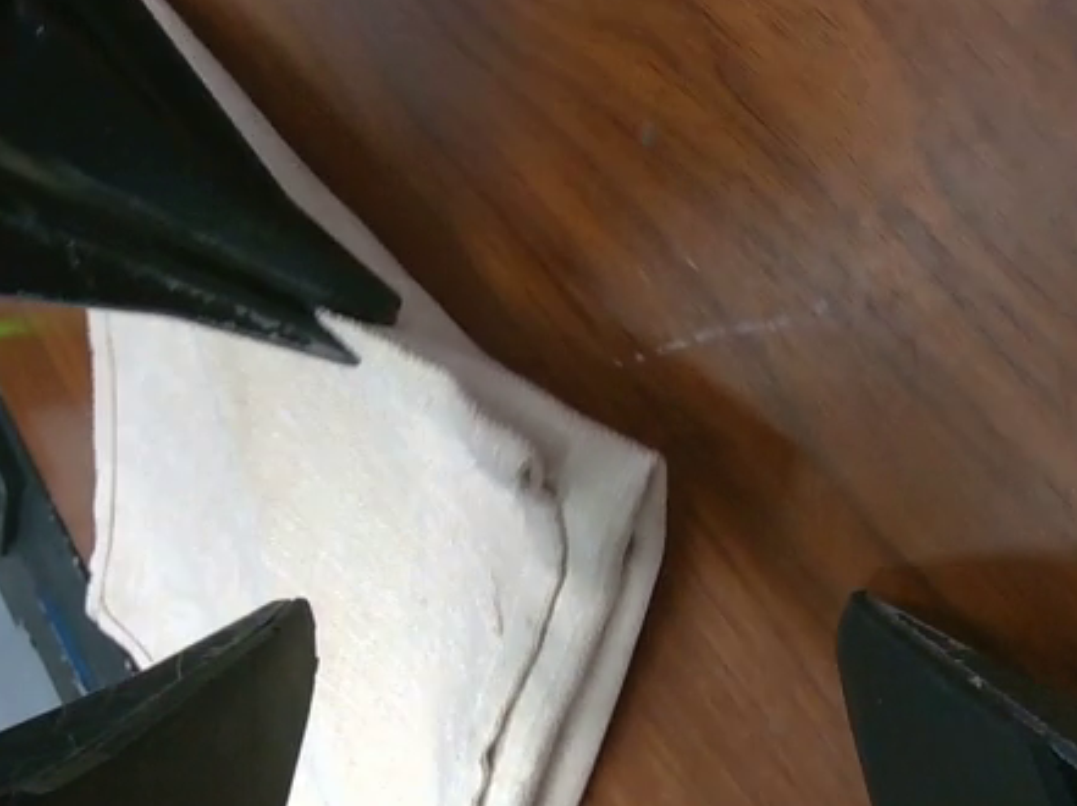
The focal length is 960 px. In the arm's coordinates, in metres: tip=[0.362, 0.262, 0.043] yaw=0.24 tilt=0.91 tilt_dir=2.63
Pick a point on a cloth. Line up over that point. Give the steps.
Cloth: at (462, 531)
Spot straight below the gripper: (701, 563)
Error right in the picture ~ -0.062 m
Error up in the picture ~ -0.008 m (as if seen from straight overhead; perspective puts the point's pixel above the landing spot)
Picture right, in the arm's axes = (cos(yaw), sin(yaw)) = (cos(0.24), sin(0.24)) = (0.971, 0.238)
Picture up, in the arm's axes = (-sin(yaw), cos(yaw)) = (-0.238, 0.971)
Move = error right * picture right + error up * picture up = -0.062 * (0.971, 0.238) + (-0.008) * (-0.238, 0.971) = (-0.058, -0.023) m
New position = tip + move = (0.362, 0.262) + (-0.058, -0.023) = (0.304, 0.239) m
Distance to move = sqrt((-0.058)**2 + (-0.023)**2) = 0.062 m
Already lined up (within 0.02 m)? 0.062 >= 0.02, so no
